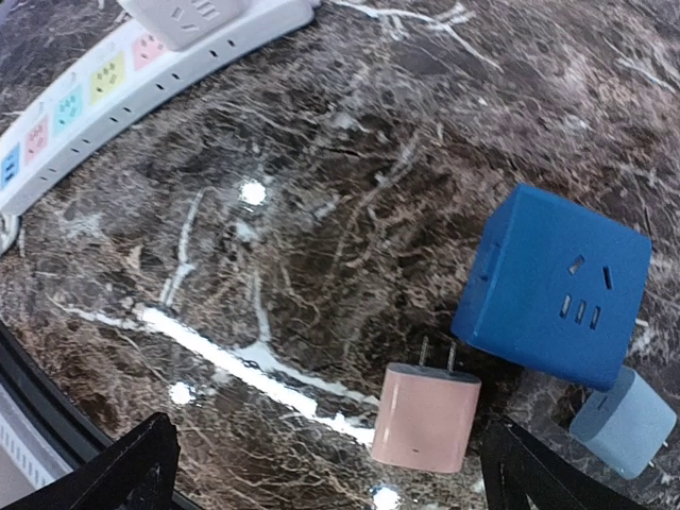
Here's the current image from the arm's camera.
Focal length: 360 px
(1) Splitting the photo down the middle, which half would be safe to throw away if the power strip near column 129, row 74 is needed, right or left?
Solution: Right
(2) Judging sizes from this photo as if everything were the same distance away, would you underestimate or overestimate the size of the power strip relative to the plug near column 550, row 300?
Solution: Underestimate
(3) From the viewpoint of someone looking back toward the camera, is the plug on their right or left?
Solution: Left
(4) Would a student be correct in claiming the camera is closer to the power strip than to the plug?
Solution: No
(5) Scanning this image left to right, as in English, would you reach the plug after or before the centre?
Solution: After
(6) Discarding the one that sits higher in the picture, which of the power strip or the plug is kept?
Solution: The plug
